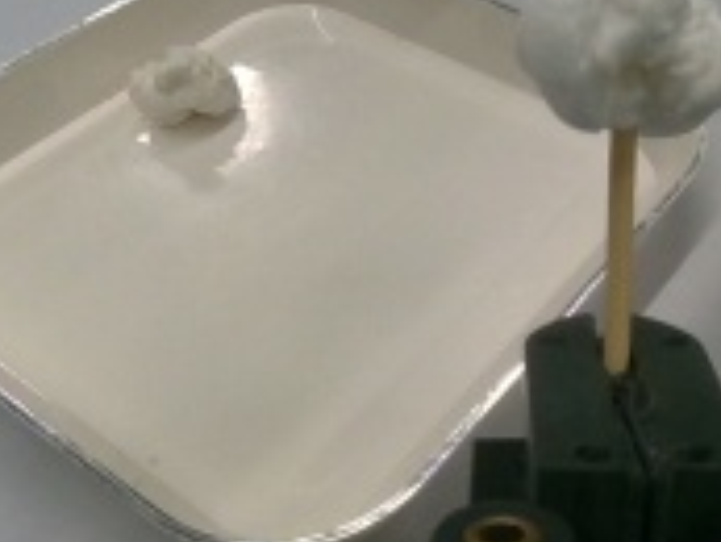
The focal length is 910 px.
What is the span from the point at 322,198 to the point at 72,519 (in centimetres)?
8.9

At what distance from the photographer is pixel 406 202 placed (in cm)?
21.2

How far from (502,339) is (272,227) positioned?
61mm

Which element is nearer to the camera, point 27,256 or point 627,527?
point 627,527

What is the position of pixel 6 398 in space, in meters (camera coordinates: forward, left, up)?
(0.166, 0.060, -0.022)

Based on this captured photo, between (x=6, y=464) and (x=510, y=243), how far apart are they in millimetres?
109

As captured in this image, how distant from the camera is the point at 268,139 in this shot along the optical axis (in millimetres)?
232

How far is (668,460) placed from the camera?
0.246ft

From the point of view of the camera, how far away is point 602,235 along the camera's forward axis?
0.652ft

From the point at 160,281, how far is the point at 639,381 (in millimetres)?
133

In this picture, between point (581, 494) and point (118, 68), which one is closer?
point (581, 494)

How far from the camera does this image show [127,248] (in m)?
0.211

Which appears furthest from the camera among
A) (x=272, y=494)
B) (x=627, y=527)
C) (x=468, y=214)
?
(x=468, y=214)

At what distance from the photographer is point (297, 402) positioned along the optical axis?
17.7 cm

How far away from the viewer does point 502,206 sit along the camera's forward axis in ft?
0.683

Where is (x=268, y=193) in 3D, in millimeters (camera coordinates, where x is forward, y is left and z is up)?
(218, 20, 18)

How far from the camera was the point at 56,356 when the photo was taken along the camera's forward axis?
19.2cm
